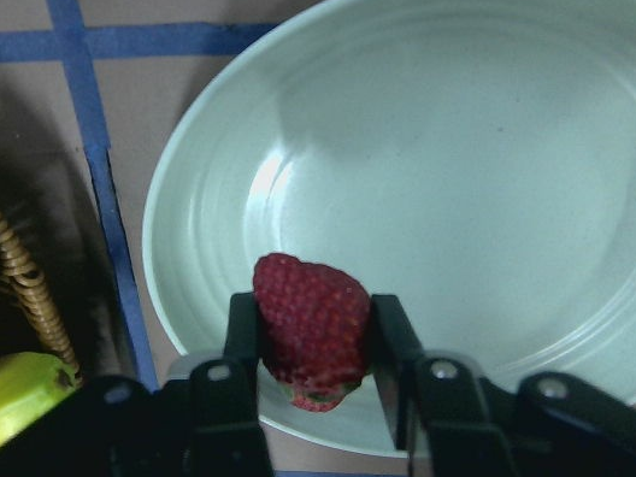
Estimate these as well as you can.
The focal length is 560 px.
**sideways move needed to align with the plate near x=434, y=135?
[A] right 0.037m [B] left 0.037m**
A

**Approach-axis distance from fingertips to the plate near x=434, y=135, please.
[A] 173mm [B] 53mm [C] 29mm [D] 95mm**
C

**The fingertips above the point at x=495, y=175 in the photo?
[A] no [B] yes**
A

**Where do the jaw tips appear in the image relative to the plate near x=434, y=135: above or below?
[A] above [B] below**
B

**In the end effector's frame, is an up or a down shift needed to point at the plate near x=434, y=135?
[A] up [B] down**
A

